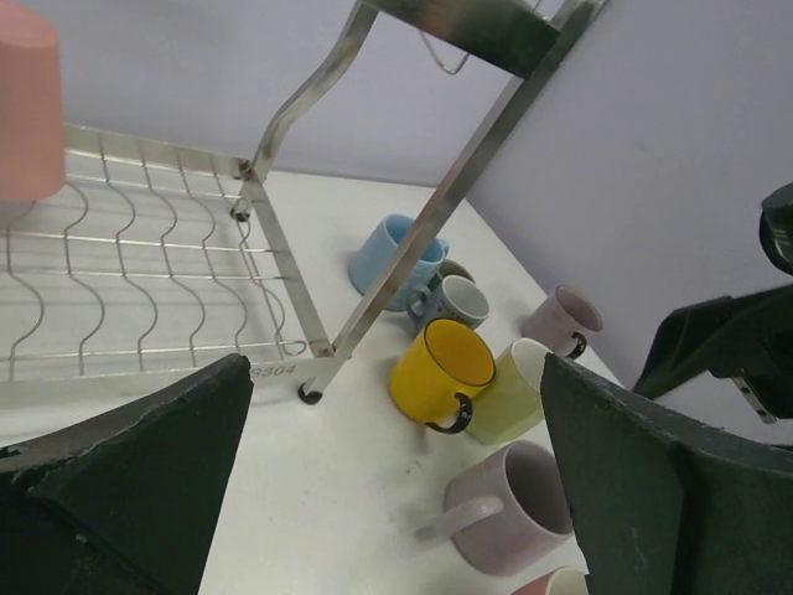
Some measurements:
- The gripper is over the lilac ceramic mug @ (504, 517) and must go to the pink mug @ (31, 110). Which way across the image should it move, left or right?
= left
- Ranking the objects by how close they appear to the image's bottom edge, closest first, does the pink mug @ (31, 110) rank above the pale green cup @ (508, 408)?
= no
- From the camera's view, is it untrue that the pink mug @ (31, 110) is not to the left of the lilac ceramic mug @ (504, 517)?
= yes
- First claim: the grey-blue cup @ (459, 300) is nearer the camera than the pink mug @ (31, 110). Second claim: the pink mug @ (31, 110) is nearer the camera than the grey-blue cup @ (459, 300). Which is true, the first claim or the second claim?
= the second claim
